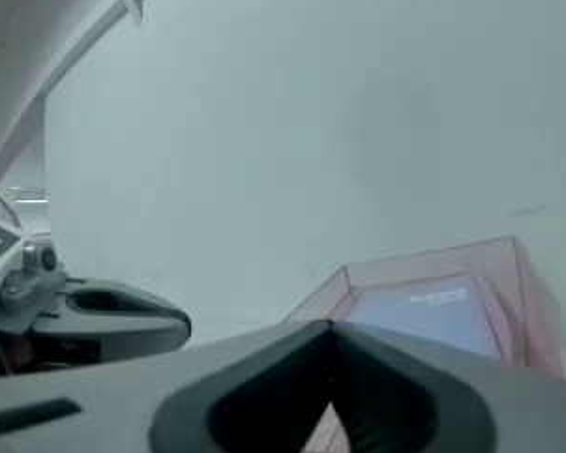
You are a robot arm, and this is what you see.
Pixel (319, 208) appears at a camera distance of 24 inches.
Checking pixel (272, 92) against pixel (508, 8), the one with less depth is pixel (508, 8).
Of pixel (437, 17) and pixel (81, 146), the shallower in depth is pixel (437, 17).
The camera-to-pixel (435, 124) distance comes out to 18 inches.
